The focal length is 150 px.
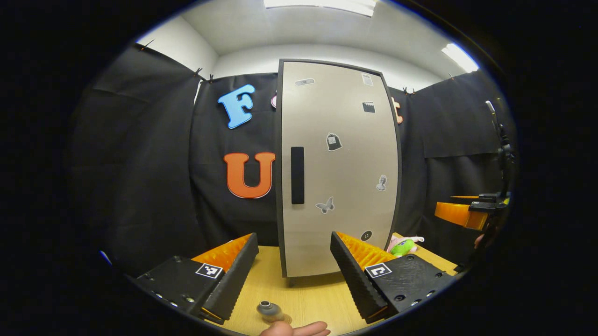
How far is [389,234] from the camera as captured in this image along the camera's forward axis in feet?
1.295

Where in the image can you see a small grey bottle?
(267, 309)

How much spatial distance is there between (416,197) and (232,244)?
1.253 metres

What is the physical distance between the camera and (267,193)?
0.812 metres

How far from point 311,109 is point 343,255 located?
384 mm

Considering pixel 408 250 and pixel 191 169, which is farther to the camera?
pixel 191 169

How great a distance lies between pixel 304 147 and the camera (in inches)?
14.73

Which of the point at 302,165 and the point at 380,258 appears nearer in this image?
the point at 380,258

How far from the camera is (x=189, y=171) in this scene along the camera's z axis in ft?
2.527

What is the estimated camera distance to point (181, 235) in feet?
2.040

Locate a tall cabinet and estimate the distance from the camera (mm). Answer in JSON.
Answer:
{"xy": [336, 168], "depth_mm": 380}

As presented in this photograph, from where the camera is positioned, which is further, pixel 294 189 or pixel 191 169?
pixel 191 169

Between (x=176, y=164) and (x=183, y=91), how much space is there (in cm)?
53.9

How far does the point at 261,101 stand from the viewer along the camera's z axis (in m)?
0.852

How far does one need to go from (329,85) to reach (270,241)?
936mm

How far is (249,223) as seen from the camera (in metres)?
0.800

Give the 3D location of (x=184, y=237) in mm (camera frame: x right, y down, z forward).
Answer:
(-703, 481, 638)

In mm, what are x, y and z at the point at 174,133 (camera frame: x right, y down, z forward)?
(-718, -243, 631)

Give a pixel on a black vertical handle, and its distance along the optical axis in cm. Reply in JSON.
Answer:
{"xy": [297, 175], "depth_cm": 36.9}

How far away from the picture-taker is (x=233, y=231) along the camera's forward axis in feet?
2.628

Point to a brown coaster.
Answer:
[282,319]
